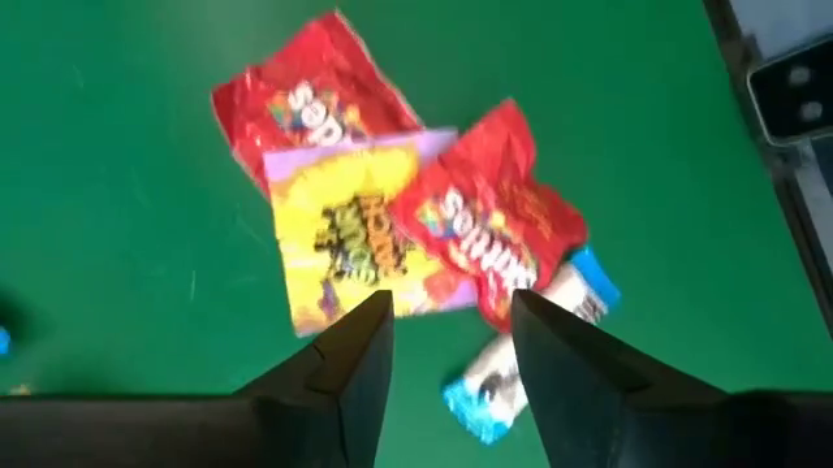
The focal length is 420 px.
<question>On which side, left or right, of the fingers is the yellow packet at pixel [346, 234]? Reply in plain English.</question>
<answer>Confirmed: left.</answer>
